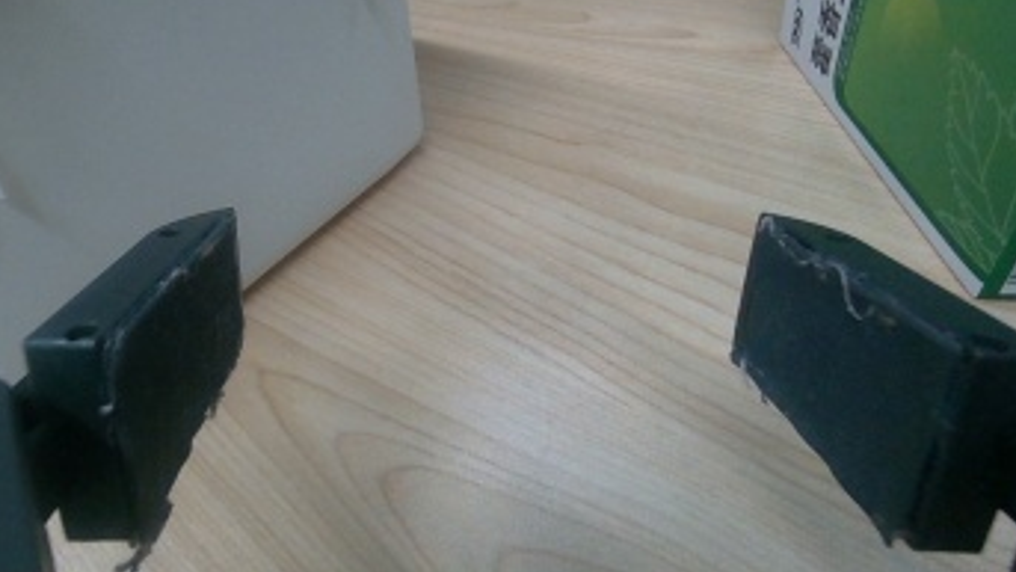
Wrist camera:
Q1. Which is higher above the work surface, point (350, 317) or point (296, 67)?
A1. Of point (350, 317) and point (296, 67), point (296, 67) is higher.

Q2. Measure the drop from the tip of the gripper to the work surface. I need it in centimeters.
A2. The fingertips are 5.0 cm off the work surface.

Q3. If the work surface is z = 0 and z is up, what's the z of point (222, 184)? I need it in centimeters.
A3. Point (222, 184) is 3.8 cm above the work surface.

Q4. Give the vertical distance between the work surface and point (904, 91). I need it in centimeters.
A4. Relative to the work surface, the height of point (904, 91) is 2.8 cm.

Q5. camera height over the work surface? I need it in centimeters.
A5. The camera is 12.9 cm above the work surface.

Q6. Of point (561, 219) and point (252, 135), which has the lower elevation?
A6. Of point (561, 219) and point (252, 135), point (561, 219) is lower.

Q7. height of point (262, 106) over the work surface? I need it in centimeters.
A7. Measured up from the work surface, point (262, 106) is at 5.2 cm.

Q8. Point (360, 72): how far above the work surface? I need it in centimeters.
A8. Point (360, 72) is 4.5 cm above the work surface.

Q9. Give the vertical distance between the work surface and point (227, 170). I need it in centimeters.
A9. Point (227, 170) is 4.1 cm above the work surface.

